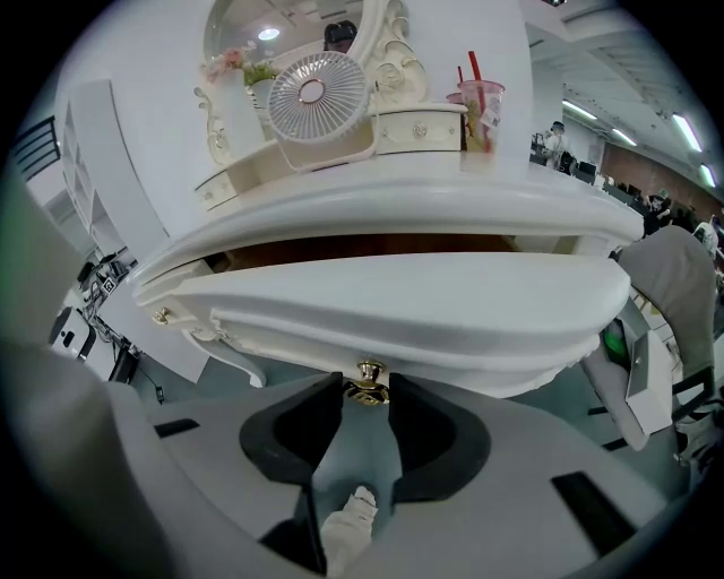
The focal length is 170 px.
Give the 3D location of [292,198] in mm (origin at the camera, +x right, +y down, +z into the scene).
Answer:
(-45, -58, 97)

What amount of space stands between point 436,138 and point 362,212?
0.327m

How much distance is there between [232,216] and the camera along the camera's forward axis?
11.4 cm

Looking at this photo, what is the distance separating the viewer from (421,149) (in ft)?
0.878

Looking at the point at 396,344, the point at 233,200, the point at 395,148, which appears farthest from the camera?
the point at 233,200

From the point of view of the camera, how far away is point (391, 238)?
0.376ft

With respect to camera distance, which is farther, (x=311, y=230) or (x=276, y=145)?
(x=276, y=145)

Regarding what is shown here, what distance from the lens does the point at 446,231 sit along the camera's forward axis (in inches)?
3.46

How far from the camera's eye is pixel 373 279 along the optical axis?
0.334 feet

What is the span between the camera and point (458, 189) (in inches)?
2.78

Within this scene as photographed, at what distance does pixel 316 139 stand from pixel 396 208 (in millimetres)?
210

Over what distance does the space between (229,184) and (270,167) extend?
13.3 cm

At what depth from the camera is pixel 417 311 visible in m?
0.093

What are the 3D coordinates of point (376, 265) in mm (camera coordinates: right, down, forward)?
(8, -15, 103)

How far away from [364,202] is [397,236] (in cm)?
3.9

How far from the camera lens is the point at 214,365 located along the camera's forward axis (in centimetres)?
84.1
